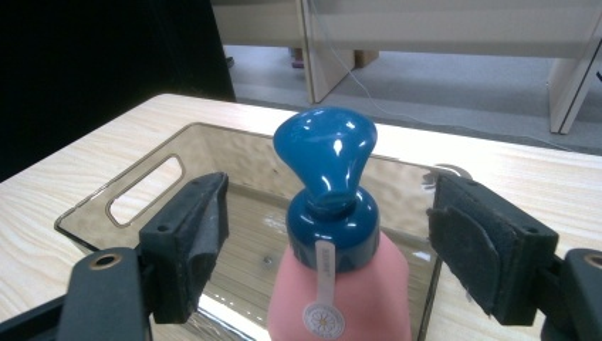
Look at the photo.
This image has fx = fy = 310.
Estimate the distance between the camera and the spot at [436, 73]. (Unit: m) The camera sees the spot at [436, 73] at a depth of 2.030 metres.
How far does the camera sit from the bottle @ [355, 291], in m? From the look of it, the bottle @ [355, 291] is 0.121 metres from the camera.
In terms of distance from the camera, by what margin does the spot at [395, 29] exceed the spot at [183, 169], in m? The range offset of the spot at [395, 29] beyond the spot at [183, 169] is 1.123 metres.
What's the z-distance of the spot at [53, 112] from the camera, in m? Measured from the camera, the spot at [53, 112] is 0.945 metres away.
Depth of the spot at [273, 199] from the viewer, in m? The spot at [273, 199] sits 0.328 metres from the camera.
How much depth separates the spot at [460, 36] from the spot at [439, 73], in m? The difference in camera distance, the spot at [439, 73] minus the spot at [460, 36], is 0.696 metres.
